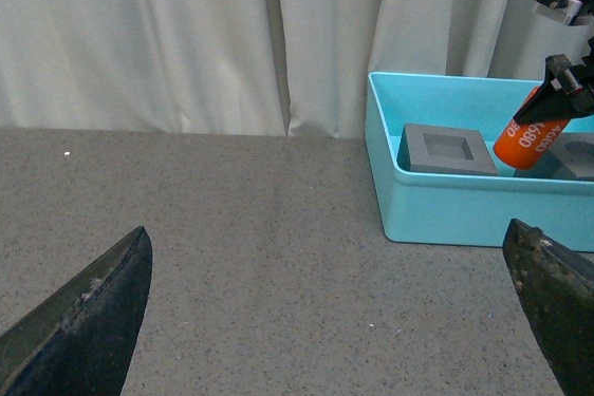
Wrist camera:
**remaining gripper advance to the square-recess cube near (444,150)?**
347 millimetres along the approach axis.

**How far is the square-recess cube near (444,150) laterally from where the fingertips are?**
Around 177 millimetres right.

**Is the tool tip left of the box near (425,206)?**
yep

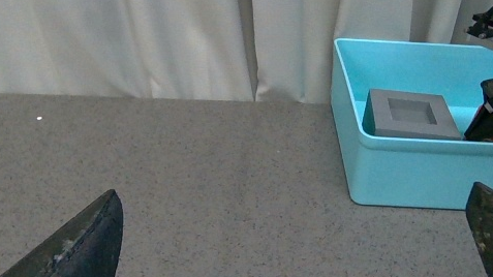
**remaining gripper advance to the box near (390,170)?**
267 millimetres along the approach axis.

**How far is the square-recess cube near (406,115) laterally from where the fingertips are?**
Around 174 millimetres right.

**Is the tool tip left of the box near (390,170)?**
yep

